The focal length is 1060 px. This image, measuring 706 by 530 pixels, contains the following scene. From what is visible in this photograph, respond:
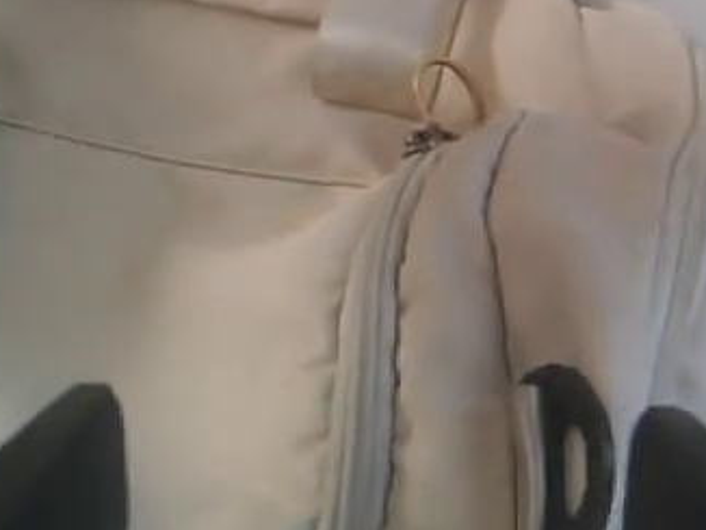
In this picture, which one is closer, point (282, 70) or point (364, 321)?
point (364, 321)

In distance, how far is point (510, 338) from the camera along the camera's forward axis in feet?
0.851

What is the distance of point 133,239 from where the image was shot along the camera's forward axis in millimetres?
385

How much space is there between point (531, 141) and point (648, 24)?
0.072m

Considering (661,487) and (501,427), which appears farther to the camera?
(501,427)

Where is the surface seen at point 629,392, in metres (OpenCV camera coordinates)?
(0.064, 0.030, 0.250)

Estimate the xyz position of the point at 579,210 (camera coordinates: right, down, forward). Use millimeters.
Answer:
(55, -13, 257)

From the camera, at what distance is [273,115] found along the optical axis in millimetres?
385

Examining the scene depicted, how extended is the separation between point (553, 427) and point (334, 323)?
58 millimetres

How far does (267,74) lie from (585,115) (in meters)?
0.140

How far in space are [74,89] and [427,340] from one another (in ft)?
0.681

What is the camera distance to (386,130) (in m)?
0.366

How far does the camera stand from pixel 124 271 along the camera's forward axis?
0.376 meters

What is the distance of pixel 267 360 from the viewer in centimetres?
27.8

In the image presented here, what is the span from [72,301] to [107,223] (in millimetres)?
35

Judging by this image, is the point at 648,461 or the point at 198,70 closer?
the point at 648,461

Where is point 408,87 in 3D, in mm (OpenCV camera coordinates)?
(19, -60, 355)

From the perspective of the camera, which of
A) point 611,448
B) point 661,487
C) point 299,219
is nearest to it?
point 661,487

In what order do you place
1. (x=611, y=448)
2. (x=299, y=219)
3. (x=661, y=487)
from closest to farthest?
(x=661, y=487), (x=611, y=448), (x=299, y=219)

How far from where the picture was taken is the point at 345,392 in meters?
0.256

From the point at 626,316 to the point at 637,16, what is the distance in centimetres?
10.8

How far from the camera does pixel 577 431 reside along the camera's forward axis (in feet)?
0.801

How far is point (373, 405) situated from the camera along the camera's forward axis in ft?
0.837
